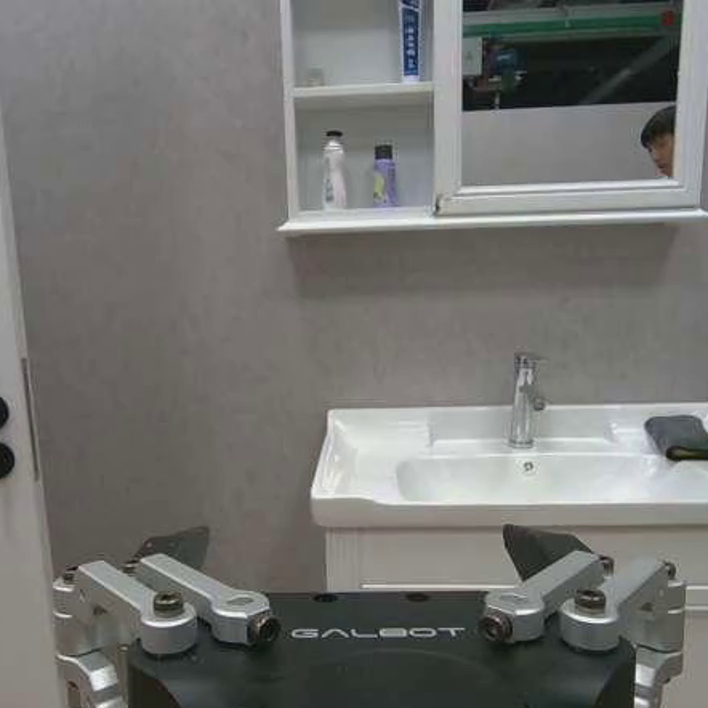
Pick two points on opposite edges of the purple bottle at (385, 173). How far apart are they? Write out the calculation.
Actual size: about 12.0 cm
Opposite edges: (385, 144), (385, 207)
Size in pixels = 207 - 144 = 63 px
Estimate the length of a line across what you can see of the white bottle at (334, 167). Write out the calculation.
Actual size: about 14.9 cm
Opposite edges: (334, 130), (334, 209)
Size in pixels = 209 - 130 = 79 px
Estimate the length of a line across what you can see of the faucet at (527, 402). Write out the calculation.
Actual size: about 18.9 cm
Opposite edges: (524, 447), (532, 354)
Size in pixels = sqrt((532 - 524)^2 + (447 - 354)^2) = 93 px
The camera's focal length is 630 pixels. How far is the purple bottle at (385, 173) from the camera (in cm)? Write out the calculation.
Distance from the camera = focal length * actual size / size in pixels = 630 * 12.0 / 63 = 120.0 cm
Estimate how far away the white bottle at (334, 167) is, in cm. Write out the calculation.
Distance from the camera = focal length * actual size / size in pixels = 630 * 14.9 / 79 = 118.8 cm
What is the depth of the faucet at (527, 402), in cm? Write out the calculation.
Distance from the camera = focal length * actual size / size in pixels = 630 * 18.9 / 93 = 128.0 cm
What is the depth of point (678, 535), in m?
0.901
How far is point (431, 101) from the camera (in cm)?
120.5
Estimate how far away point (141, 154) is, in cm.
130.2
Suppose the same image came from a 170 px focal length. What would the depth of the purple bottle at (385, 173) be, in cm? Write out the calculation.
Distance from the camera = focal length * actual size / size in pixels = 170 * 12.0 / 63 = 32.4 cm
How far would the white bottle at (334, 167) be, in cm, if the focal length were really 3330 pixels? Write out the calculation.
Distance from the camera = focal length * actual size / size in pixels = 3330 * 14.9 / 79 = 628.1 cm
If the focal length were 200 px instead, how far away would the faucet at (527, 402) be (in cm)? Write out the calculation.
Distance from the camera = focal length * actual size / size in pixels = 200 * 18.9 / 93 = 40.6 cm
